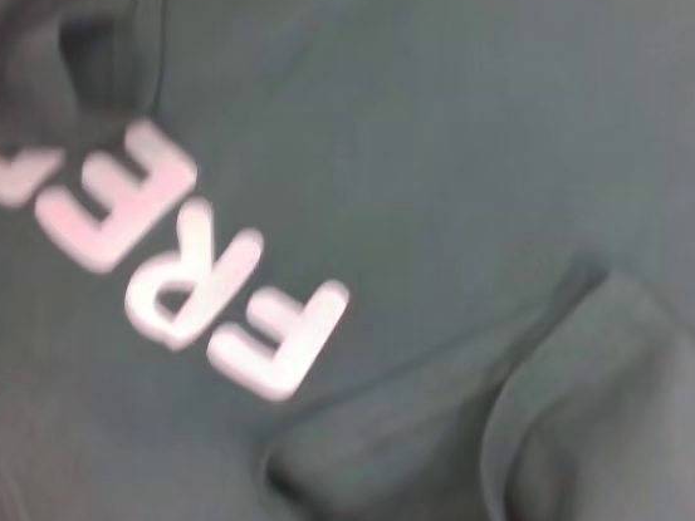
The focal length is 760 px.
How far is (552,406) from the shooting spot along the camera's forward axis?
0.897ft

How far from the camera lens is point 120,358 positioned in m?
0.26

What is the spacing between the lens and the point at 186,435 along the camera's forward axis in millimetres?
258

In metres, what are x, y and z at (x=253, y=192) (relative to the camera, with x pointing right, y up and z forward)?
(-0.035, 0.025, 0.284)

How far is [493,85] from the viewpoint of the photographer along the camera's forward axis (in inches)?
12.05

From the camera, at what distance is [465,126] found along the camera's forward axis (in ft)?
0.98

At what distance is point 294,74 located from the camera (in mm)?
298

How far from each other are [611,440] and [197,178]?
177mm

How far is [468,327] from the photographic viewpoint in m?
0.28

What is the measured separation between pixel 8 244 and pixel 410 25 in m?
0.17

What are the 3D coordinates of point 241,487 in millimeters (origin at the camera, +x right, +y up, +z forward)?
(-35, -76, 256)

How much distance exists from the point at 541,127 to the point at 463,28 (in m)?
0.05

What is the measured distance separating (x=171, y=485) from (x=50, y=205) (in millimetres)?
108

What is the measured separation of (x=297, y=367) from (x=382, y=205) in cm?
6.9

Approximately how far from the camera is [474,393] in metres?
0.27

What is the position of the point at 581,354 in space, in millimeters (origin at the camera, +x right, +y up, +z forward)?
(85, -34, 280)

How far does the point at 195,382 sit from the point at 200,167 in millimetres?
80

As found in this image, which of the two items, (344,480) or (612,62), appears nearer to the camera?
(344,480)

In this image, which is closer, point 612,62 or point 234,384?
point 234,384

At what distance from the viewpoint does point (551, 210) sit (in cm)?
29.5
